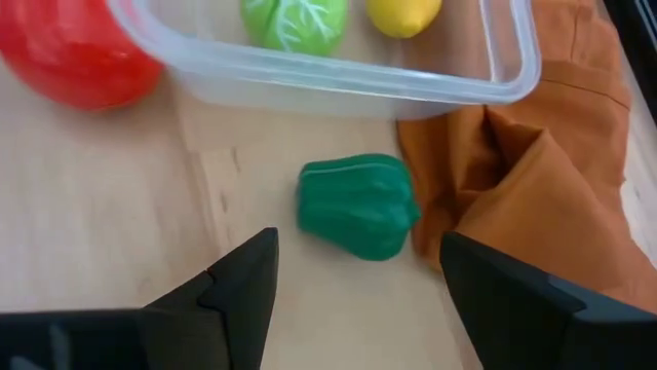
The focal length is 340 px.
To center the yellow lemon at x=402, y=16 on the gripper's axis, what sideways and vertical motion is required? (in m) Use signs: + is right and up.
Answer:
[0.030, 0.079]
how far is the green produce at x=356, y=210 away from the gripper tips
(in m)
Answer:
0.033
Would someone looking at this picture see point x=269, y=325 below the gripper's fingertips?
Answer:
yes
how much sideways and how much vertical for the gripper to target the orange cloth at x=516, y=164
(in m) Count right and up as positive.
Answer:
[0.073, 0.014]
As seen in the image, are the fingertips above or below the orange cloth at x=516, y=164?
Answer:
below
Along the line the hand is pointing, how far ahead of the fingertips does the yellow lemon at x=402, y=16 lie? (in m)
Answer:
0.104
